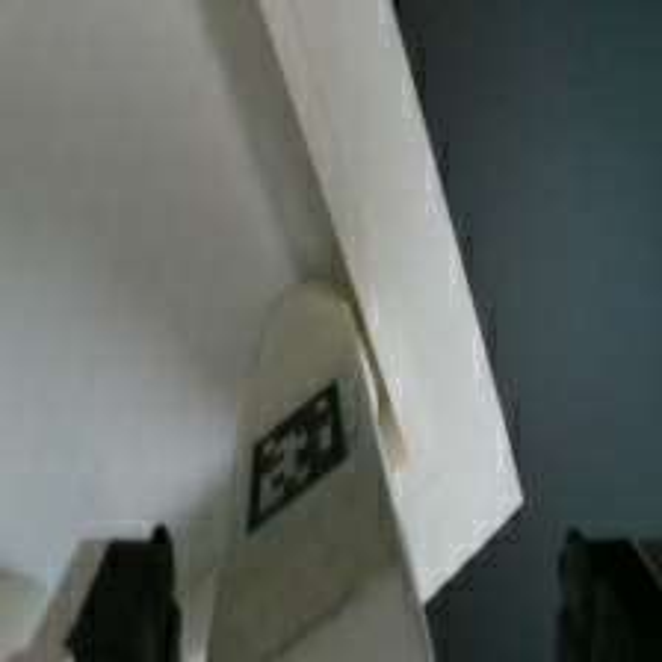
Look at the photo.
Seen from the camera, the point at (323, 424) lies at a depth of 9.5 centimeters.
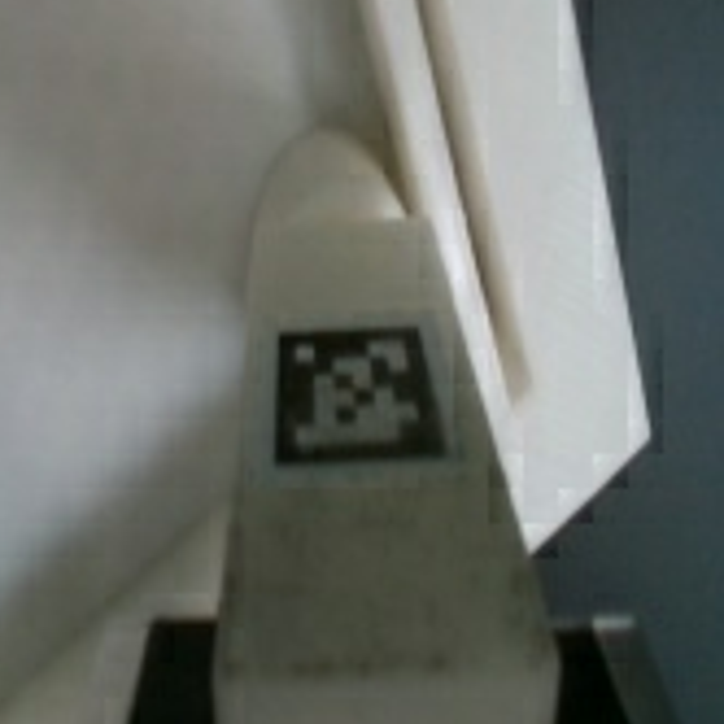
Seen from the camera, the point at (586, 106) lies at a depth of 12.7 centimeters.
